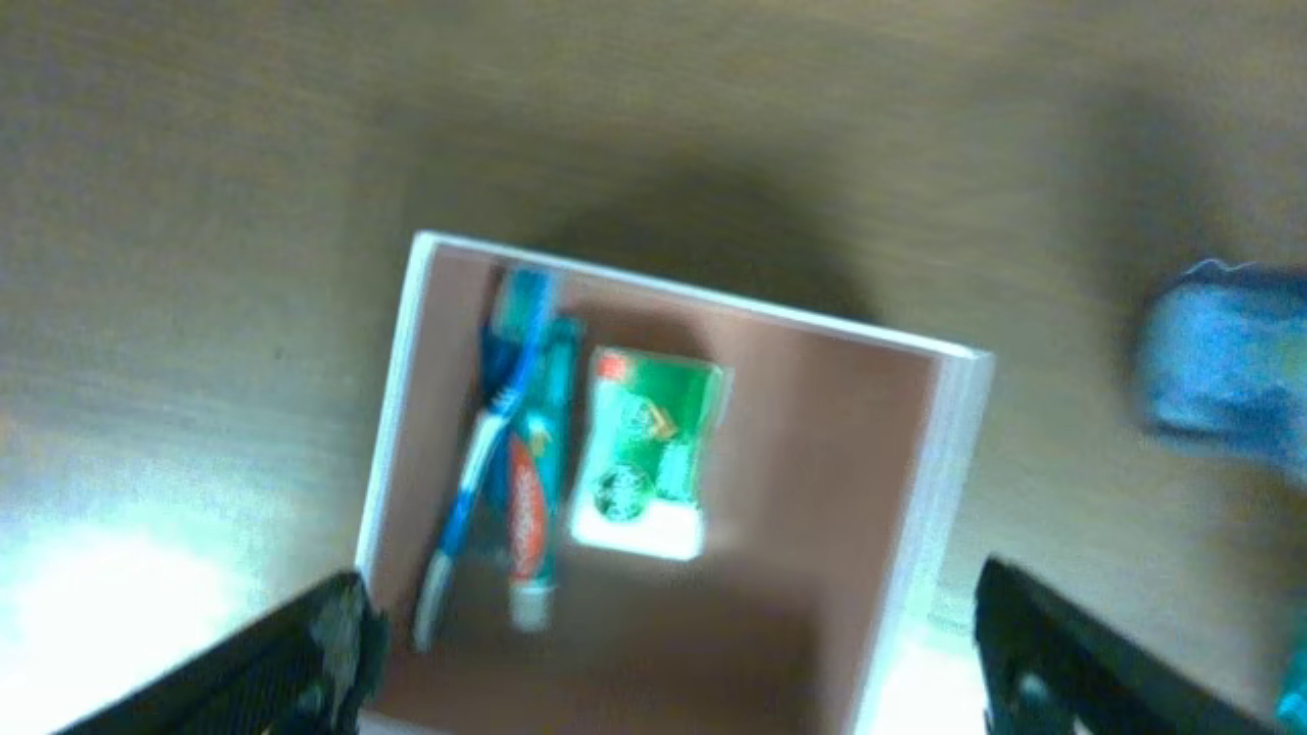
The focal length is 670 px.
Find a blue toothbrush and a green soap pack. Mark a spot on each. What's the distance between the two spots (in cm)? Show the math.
Blue toothbrush: pixel (527, 284), depth ≈ 29.9 cm
Green soap pack: pixel (656, 390), depth ≈ 28.6 cm
Offset in the image plane ≈ 7.5 cm
Depth offset = 29.9 - 28.6 = 1.3 cm
Total distance = √(offset in the image plane² + depth offset²) = √(7.5² + 1.3²) = 7.6 cm
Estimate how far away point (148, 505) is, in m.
0.341
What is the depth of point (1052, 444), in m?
0.306
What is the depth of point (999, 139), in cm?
29.8
